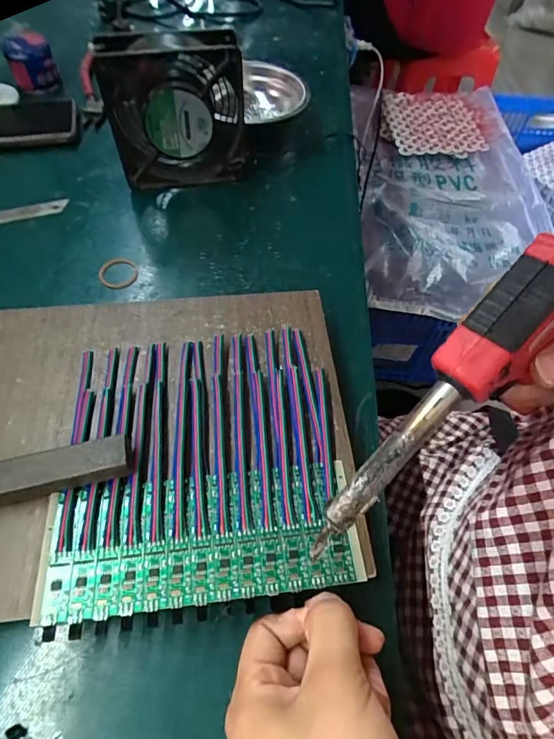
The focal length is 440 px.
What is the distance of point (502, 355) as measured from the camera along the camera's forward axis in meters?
0.19

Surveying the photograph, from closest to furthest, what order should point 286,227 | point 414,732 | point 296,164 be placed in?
point 414,732 → point 286,227 → point 296,164

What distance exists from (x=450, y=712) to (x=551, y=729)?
0.316 feet

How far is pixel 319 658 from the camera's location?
0.18 metres

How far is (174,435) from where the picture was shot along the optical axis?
0.27m

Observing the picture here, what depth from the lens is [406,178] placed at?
96.1cm

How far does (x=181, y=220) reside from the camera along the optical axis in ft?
1.39

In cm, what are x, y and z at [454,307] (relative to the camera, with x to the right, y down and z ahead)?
(33.6, -11.7, 83.0)

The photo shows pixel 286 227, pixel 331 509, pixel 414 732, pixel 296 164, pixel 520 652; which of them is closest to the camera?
pixel 331 509

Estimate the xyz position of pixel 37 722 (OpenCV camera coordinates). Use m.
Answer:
(-0.119, 0.175, 0.218)

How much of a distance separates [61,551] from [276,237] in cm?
30.7

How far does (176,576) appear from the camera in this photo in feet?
0.74

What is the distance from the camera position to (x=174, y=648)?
23.4cm

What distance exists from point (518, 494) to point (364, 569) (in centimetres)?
9.7

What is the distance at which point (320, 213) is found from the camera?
43.5cm

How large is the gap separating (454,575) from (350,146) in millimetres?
440

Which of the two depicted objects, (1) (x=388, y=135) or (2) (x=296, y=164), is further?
(1) (x=388, y=135)

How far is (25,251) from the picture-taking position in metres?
0.39

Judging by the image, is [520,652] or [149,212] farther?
[149,212]

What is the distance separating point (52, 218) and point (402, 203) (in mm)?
692

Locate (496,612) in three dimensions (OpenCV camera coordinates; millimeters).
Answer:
(120, 133, 241)

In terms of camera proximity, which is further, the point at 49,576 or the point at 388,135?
the point at 388,135

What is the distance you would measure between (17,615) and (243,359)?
0.18 m
